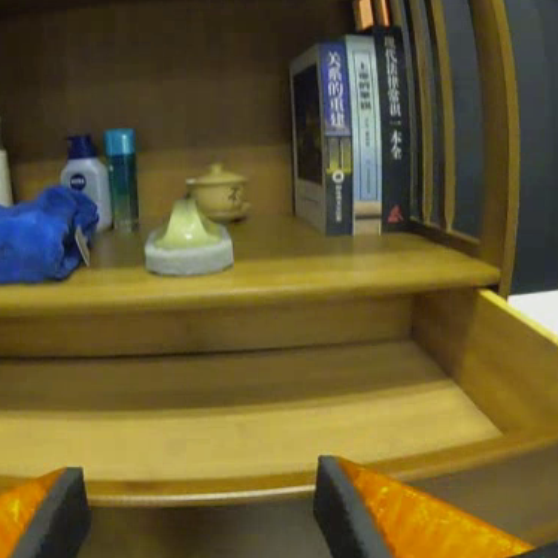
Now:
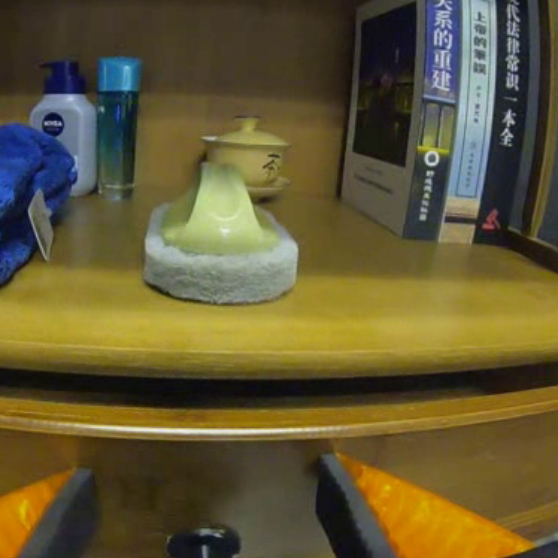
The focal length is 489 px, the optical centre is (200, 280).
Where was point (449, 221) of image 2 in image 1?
[359, 219]
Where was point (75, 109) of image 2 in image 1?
[92, 169]
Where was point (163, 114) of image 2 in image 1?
[156, 166]
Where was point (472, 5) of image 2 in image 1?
[355, 58]
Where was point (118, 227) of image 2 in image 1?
[129, 246]
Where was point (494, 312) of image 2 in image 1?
[363, 268]
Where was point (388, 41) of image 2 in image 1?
[308, 91]
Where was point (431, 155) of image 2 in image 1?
[338, 175]
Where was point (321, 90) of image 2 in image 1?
[272, 133]
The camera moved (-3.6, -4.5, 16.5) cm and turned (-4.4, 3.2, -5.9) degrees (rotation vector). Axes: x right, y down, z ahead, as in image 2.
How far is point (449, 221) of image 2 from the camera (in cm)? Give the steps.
Match in image 1: (359, 219)
Lens distortion: too large to triangulate
Depth ~ 32.9 cm
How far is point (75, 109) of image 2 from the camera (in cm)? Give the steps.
Match in image 1: (92, 169)
Lens distortion: too large to triangulate
Depth ~ 37.2 cm
